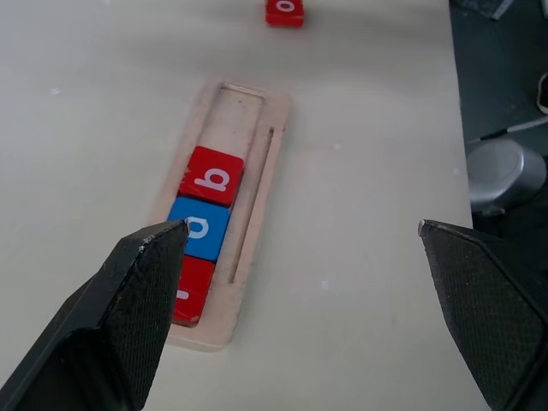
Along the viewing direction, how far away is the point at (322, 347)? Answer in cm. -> 17.0 centimetres.
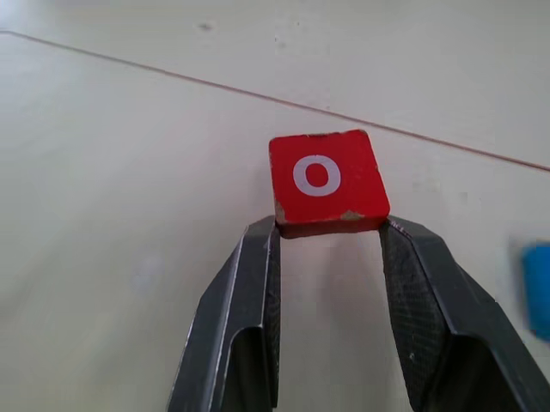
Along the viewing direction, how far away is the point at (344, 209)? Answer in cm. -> 9.6 centimetres.
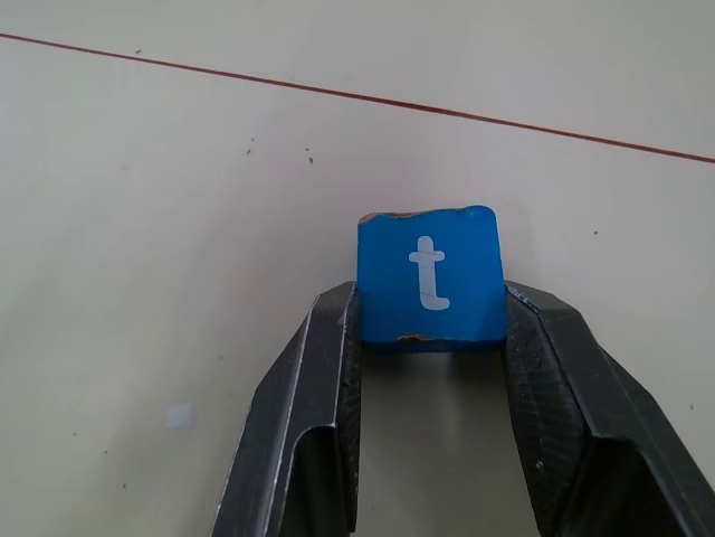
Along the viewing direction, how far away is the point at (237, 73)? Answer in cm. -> 15.9 centimetres.
